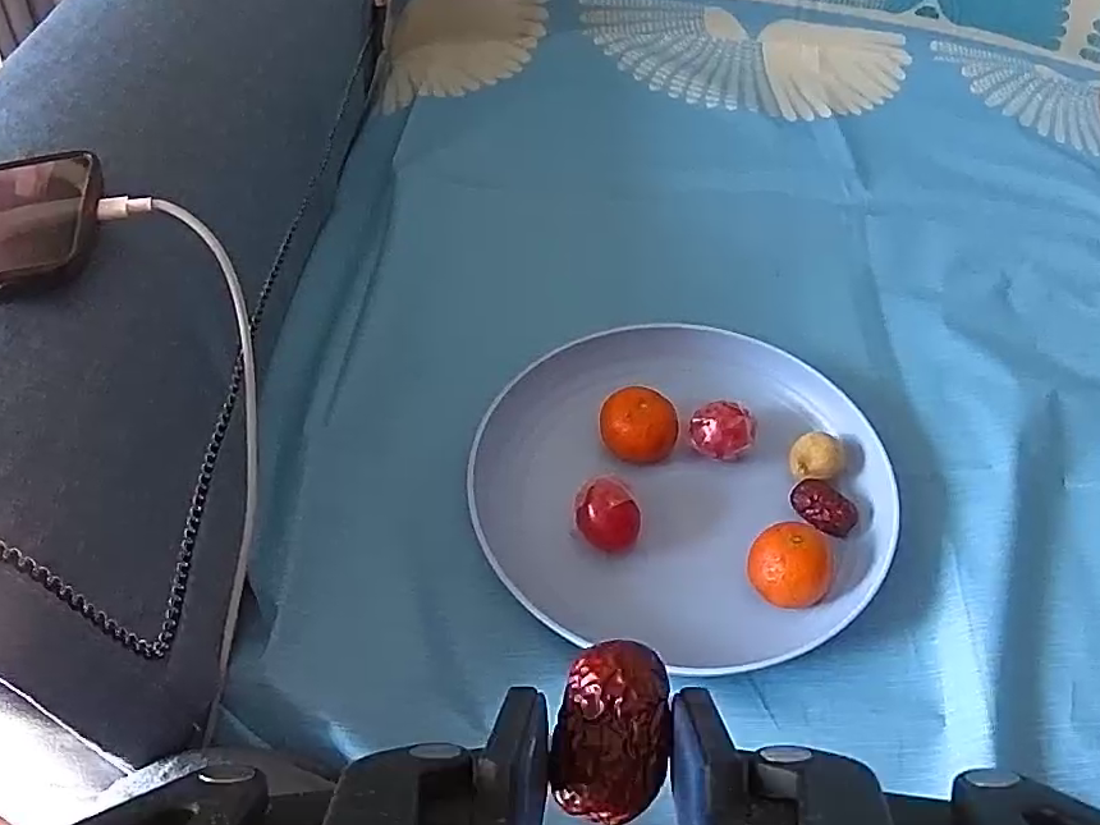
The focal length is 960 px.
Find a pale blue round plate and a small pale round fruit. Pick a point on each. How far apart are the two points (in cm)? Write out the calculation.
Pale blue round plate: pixel (679, 592), depth ≈ 42.0 cm
Small pale round fruit: pixel (815, 459), depth ≈ 44.9 cm
Gap across the image ≈ 9.0 cm
Depth gap = 44.9 - 42.0 = 2.9 cm
Distance = √(gap across the image² + depth gap²) = √(9.0² + 2.9²) = 9.5 cm
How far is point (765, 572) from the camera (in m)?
0.409
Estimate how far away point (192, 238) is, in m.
0.380
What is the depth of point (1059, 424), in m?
0.493
